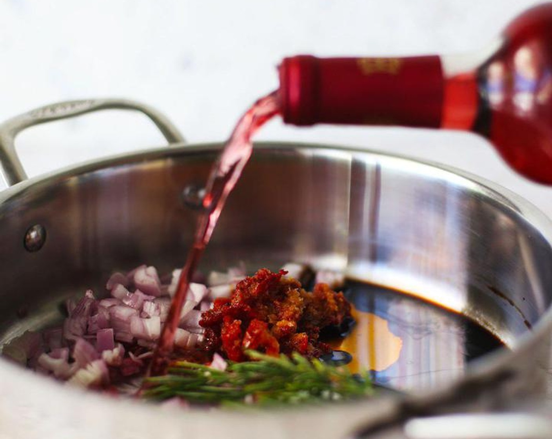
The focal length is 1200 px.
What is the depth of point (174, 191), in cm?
68.2
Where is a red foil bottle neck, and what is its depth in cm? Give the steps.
Pixel: (361, 90)
Opposite edges: (280, 90), (442, 91)
Apparent size = √((442 − 280)² + (91 − 90)²) = 162 px
Real size ≈ 6.7 cm
Distance = focal length × real size ÷ apparent size = 1200 × 6.7 ÷ 162 = 49.6 cm
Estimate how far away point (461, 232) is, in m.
0.65
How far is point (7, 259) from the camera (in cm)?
61.7
